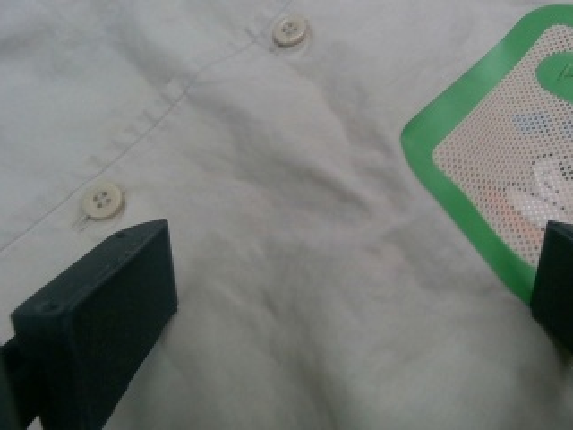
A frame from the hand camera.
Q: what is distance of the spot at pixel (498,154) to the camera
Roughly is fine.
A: 11 centimeters
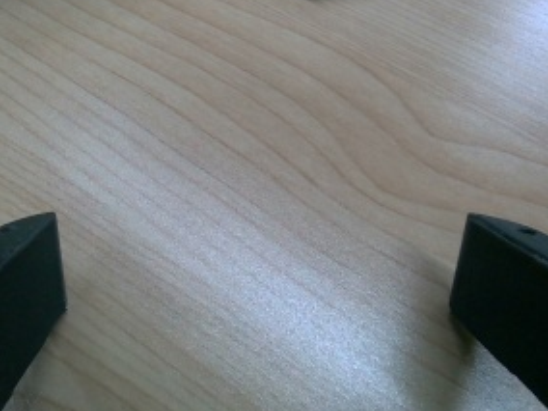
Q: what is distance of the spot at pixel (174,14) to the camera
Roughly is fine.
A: 14 centimeters
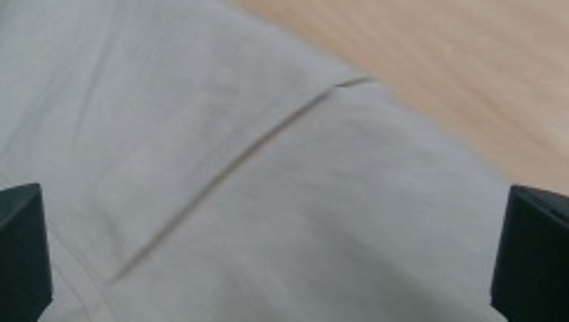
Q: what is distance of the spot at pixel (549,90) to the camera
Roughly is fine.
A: 21 centimeters
